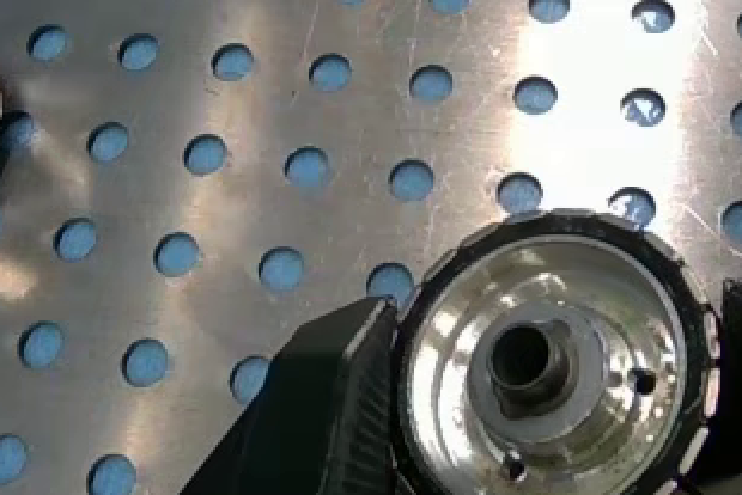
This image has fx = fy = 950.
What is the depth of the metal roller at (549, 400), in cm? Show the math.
Actual span ≈ 3.4 cm
Edge pixels: (397, 405), (718, 395)
Apparent span = √((718 − 397)² + (405 − 395)²) = 321 px
Depth = focal length × actual span ÷ apparent span = 950 × 3.4 ÷ 321 = 10.1 cm
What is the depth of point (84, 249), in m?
0.136
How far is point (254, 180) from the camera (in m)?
0.137
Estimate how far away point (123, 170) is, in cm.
14.0
